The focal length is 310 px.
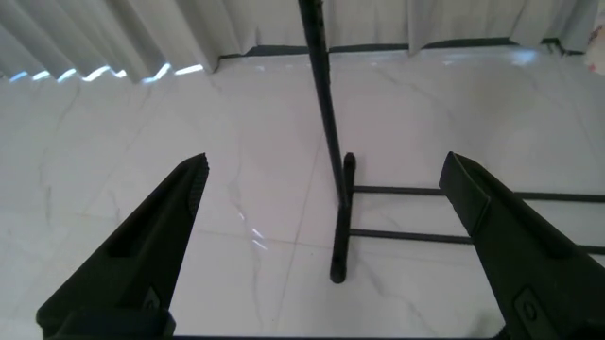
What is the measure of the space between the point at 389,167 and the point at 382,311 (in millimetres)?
432

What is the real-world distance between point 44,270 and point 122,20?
3.469 ft

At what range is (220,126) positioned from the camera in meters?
1.246

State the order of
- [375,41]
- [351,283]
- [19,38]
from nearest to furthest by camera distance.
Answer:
[351,283] → [375,41] → [19,38]

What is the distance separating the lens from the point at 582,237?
2.446ft

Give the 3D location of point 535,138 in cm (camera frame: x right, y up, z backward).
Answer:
(72.6, 10.1, -94.2)

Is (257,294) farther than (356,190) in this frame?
No

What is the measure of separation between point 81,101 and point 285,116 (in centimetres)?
112.6

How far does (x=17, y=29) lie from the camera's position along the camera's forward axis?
1527 millimetres

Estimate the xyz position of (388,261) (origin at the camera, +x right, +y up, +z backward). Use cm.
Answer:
(22.9, -23.6, -79.8)

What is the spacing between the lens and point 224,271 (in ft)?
2.846

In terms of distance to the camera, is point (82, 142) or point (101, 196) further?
point (82, 142)

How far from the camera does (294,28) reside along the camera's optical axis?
1360 mm

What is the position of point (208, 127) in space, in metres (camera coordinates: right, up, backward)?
(-0.378, 0.175, -1.251)

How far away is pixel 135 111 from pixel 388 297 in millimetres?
1320

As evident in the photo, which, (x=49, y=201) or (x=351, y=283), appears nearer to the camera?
(x=351, y=283)

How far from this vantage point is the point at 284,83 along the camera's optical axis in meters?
1.336

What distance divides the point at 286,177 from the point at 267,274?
32.7cm

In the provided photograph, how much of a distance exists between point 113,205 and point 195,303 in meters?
0.526

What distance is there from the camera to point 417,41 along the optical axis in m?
1.239

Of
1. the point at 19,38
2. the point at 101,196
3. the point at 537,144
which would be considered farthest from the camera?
the point at 19,38

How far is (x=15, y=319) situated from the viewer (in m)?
0.899

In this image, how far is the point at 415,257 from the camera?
2.599ft
